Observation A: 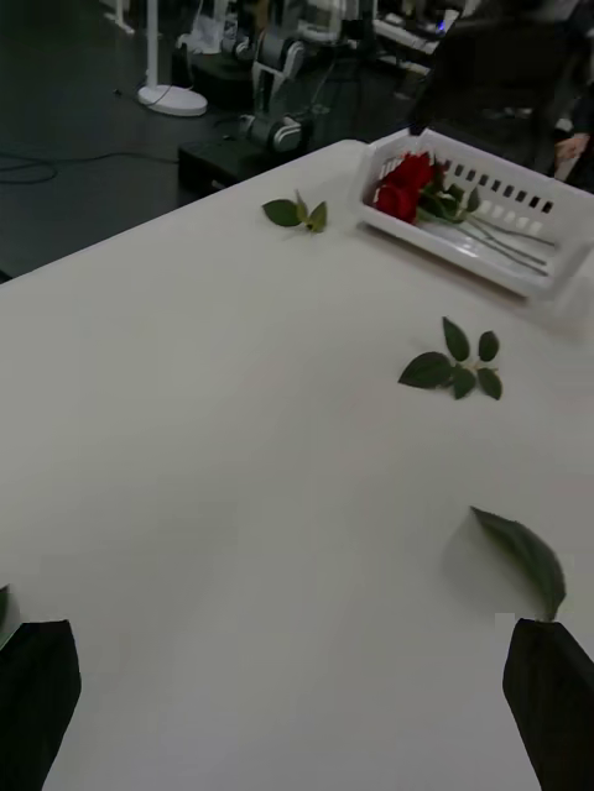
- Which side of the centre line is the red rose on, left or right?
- right
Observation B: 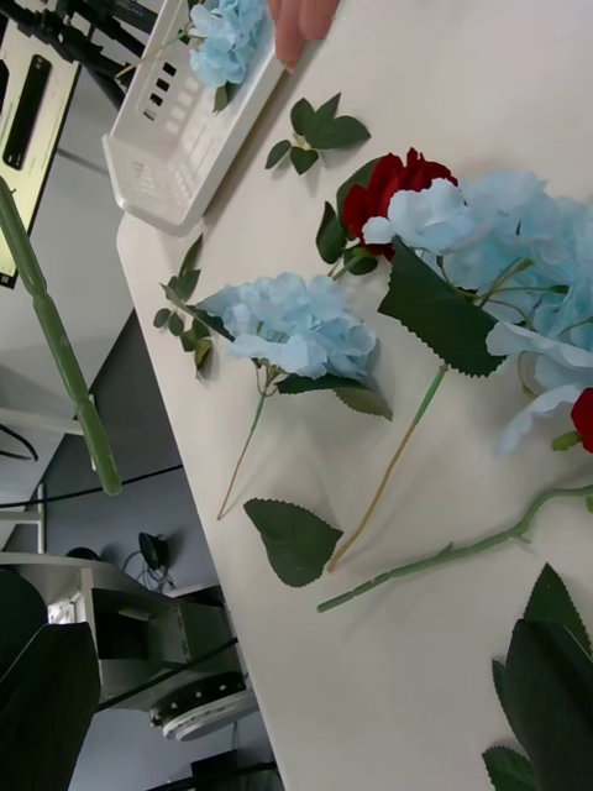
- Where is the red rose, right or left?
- right
